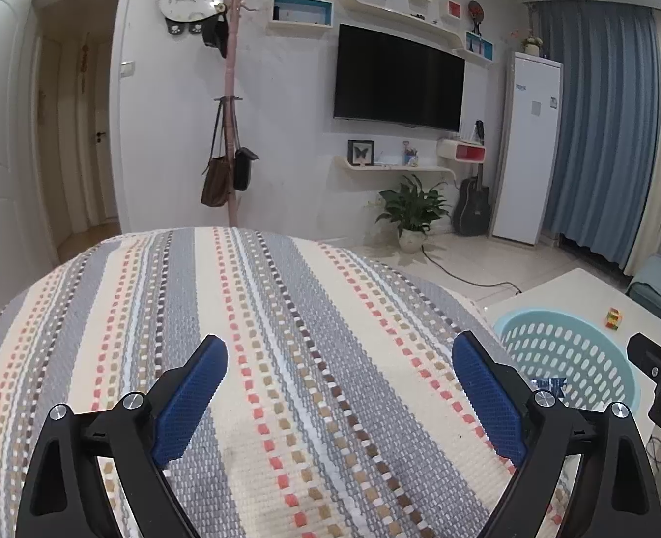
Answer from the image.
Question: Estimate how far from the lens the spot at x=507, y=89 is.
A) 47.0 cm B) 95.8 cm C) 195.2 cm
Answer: C

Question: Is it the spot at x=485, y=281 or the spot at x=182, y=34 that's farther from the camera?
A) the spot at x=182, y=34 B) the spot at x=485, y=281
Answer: B

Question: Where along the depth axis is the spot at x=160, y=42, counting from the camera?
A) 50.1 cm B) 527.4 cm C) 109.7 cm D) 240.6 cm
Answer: C

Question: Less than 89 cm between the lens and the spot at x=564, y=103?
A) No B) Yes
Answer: A

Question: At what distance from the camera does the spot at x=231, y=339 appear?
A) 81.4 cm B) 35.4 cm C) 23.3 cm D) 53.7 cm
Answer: C

